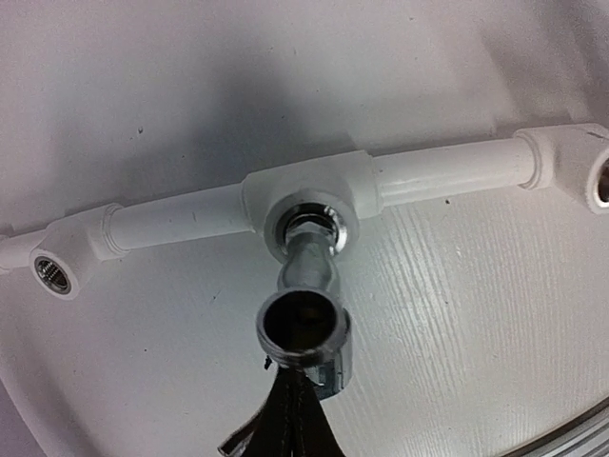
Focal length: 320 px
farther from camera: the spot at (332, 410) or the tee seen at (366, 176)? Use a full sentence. Of the spot at (332, 410) and the tee seen at (366, 176), the one sitting further away is the spot at (332, 410).
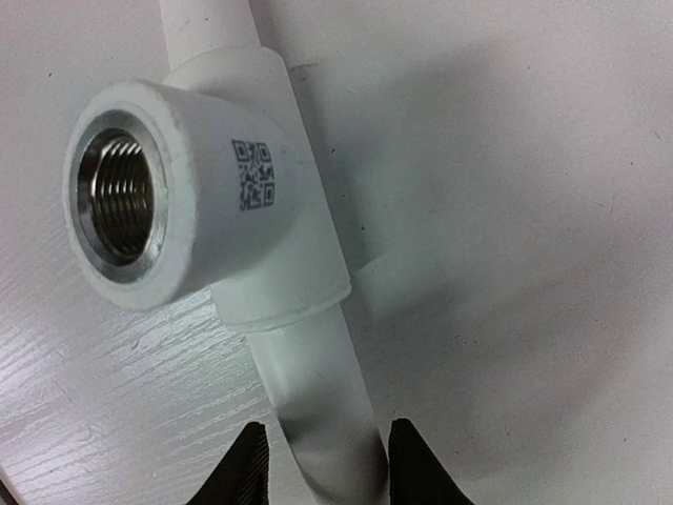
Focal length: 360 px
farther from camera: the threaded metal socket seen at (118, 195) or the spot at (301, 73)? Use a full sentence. Of the threaded metal socket seen at (118, 195) and the spot at (301, 73), the one sitting further away is the spot at (301, 73).
